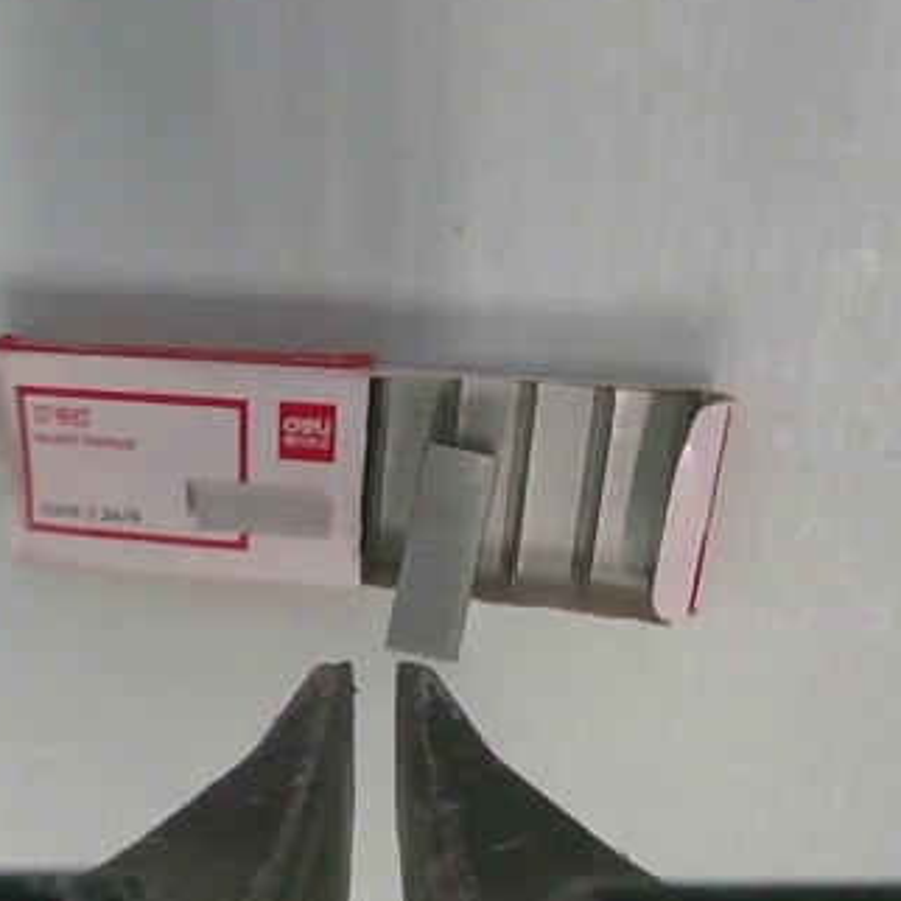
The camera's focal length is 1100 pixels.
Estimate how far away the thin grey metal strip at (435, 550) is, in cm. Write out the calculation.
Real span ≈ 1.2 cm
Edge pixels: (407, 545), (476, 559)
Apparent span = sqrt((476 - 407)^2 + (559 - 545)^2) = 70 px
Depth = focal length * real span / apparent span = 1100 * 1.2 / 70 = 18.9 cm
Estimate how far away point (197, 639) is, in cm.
21.5
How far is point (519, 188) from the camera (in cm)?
17.9
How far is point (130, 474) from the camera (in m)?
0.194
